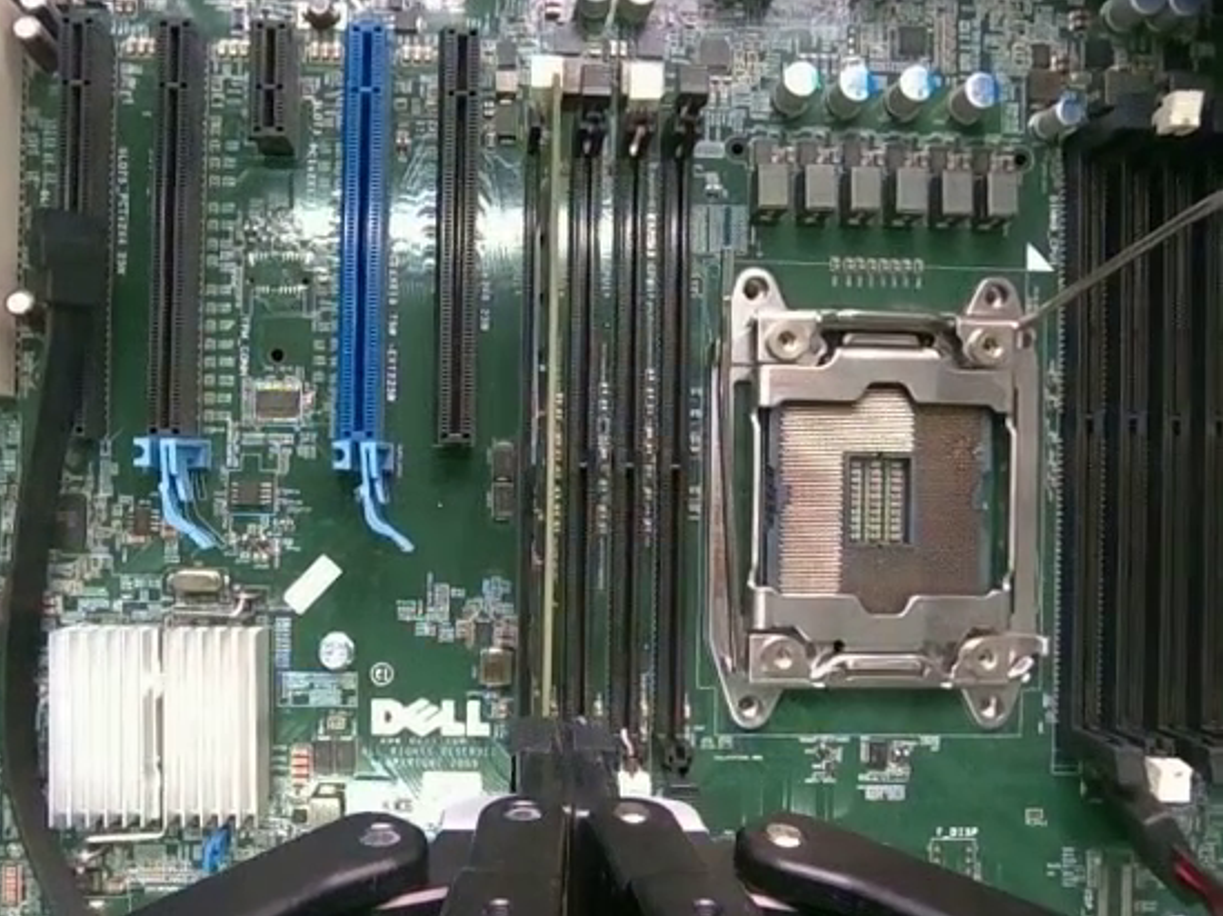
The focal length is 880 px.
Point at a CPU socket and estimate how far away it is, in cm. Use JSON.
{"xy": [872, 454], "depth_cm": 19.6}
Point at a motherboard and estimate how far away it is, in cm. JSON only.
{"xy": [550, 327], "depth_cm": 19.2}
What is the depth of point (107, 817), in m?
0.19
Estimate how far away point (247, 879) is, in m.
0.09
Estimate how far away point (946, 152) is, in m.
0.20
